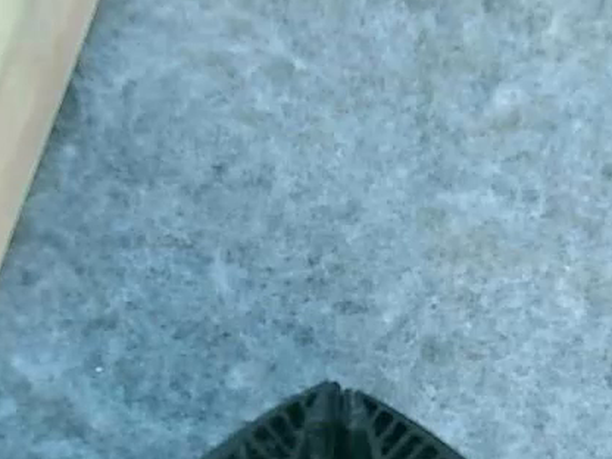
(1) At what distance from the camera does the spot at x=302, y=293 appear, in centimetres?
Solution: about 13.7 cm
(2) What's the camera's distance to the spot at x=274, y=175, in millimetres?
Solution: about 143 mm
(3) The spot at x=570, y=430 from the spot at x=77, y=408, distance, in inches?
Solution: about 3.9 in
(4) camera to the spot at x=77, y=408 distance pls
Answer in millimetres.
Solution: about 135 mm
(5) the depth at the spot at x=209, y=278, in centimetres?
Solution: about 13.9 cm
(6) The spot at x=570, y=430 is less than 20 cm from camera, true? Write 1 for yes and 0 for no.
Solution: 1
